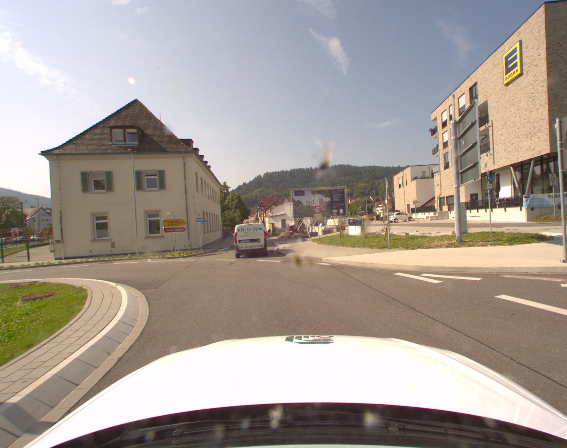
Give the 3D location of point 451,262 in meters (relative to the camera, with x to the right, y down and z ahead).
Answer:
(5.03, 1.13, 8.46)

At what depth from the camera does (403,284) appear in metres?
6.88

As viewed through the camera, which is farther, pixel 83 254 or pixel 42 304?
pixel 83 254

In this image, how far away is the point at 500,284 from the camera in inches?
239

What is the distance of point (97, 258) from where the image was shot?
2251 centimetres

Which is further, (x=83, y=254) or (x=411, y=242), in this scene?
(x=83, y=254)

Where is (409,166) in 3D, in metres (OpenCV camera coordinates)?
(27.09, -12.16, 61.24)

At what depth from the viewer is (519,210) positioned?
2219cm

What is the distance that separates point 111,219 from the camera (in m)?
26.2

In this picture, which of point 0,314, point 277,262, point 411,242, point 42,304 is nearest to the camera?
point 0,314

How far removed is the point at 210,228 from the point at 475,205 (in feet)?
98.2

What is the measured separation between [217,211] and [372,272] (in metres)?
39.2

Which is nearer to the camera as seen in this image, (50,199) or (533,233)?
(533,233)

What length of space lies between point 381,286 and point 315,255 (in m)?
6.16

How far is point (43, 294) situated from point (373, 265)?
30.4 feet

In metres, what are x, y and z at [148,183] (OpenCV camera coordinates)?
(-14.00, -4.19, 31.92)

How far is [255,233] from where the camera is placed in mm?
15705

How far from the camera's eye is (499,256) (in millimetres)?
8847

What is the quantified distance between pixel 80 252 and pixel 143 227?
5.28m

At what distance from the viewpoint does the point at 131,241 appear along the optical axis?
86.8 ft

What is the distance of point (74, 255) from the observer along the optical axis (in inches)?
1026

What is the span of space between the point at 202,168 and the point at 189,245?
9.69 m

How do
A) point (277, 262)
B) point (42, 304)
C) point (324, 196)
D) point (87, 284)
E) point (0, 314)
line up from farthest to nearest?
point (324, 196) > point (277, 262) > point (87, 284) > point (42, 304) > point (0, 314)
